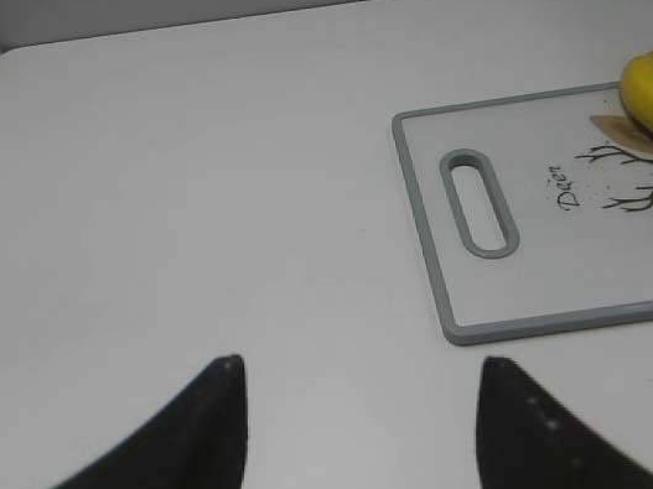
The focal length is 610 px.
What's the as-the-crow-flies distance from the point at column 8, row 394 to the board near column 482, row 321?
My estimate is 29.9 centimetres.
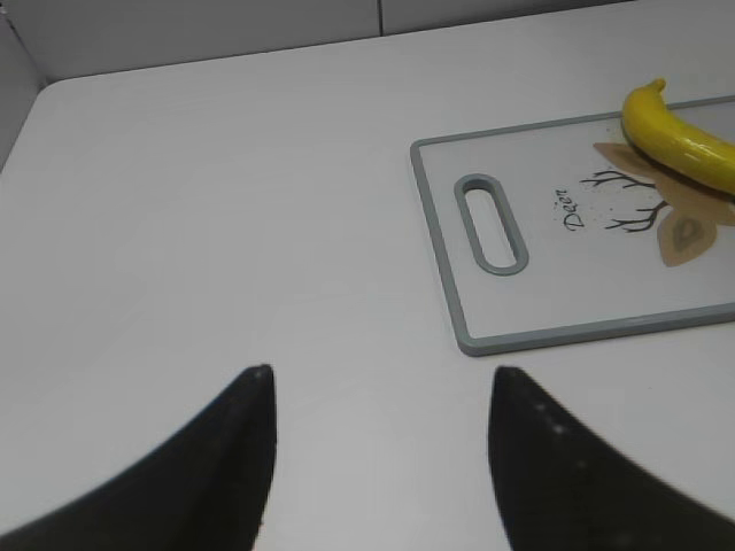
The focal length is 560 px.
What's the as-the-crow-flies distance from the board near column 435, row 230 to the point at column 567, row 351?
My estimate is 13.4 centimetres.
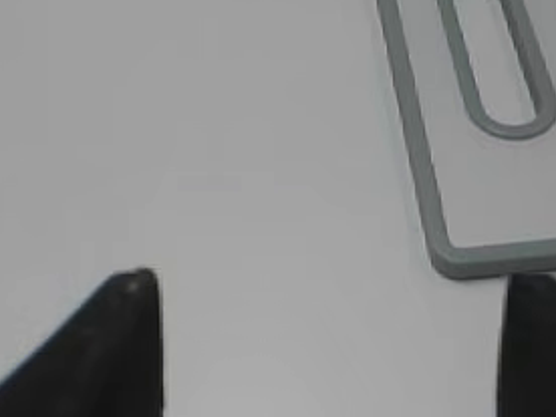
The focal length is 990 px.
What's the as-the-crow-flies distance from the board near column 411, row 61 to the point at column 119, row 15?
My estimate is 14.5 centimetres.
